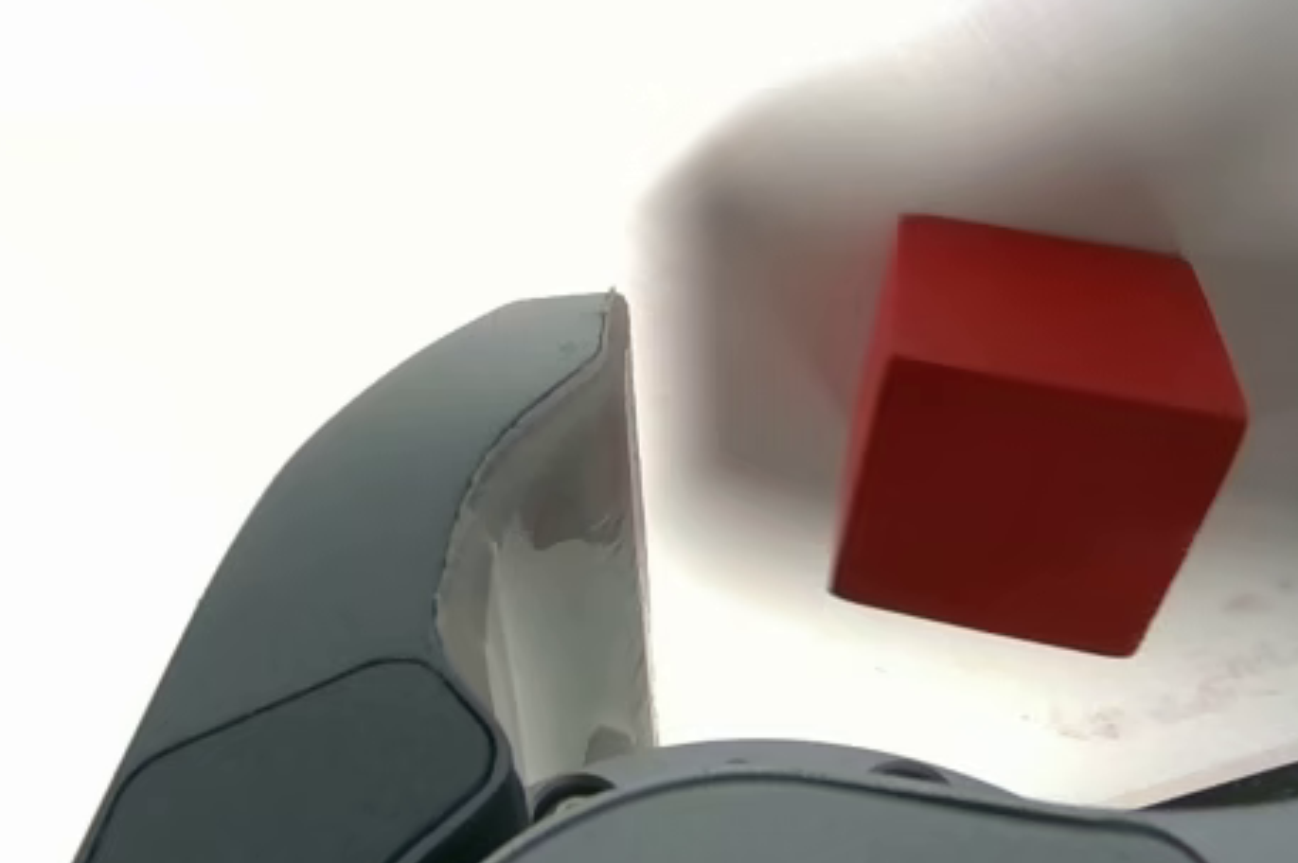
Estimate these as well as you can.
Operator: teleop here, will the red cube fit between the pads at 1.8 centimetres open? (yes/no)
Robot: no
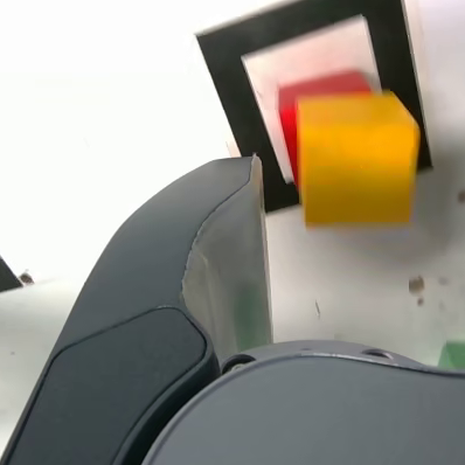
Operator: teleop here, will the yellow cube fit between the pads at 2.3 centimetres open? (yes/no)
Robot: no
